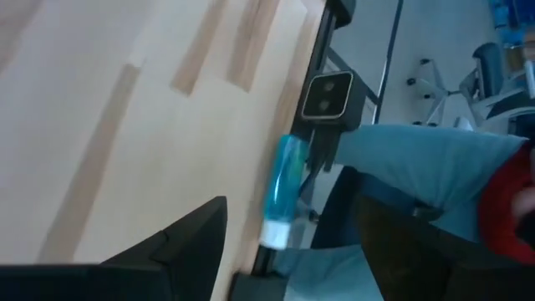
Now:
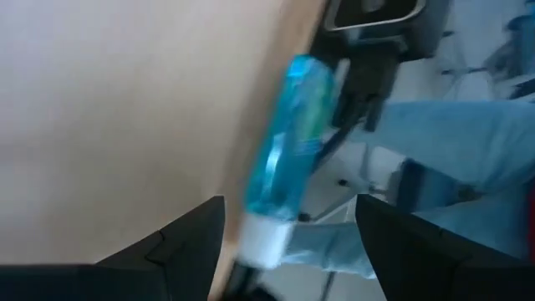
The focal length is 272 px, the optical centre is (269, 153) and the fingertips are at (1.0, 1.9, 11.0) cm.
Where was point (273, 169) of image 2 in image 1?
[275, 195]
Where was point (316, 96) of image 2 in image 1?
[296, 155]
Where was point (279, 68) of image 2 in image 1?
[278, 136]
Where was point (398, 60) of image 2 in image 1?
[339, 132]
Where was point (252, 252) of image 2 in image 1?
[268, 239]
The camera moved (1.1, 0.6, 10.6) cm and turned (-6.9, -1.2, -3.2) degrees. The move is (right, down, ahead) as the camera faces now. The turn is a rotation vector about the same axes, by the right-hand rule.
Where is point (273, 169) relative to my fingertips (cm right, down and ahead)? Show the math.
Same point in image 1: (275, 195)
Lens distortion: small
Corrected for the turn = (275, 195) rotated by (6.9, 1.2, 3.2) degrees = (279, 162)
Disparity in y = 162 − 169 = -7 px, too small to triangulate
Depth ≈ 11.4 cm
Right of the camera = (x − centre x) × depth ÷ focal length = (273 − 269) × 11.4 ÷ 272 = 0.2 cm
Down from the camera = (y − centre y) × depth ÷ focal length = (169 − 153) × 11.4 ÷ 272 = 0.7 cm
From the fingertips = (right, down, depth) − fingertips = (0.2, 0.7, 11.4) − (1.0, 1.9, 11.0) = (-0.8, -1.2, 0.4) cm
Between the fingers? maybe
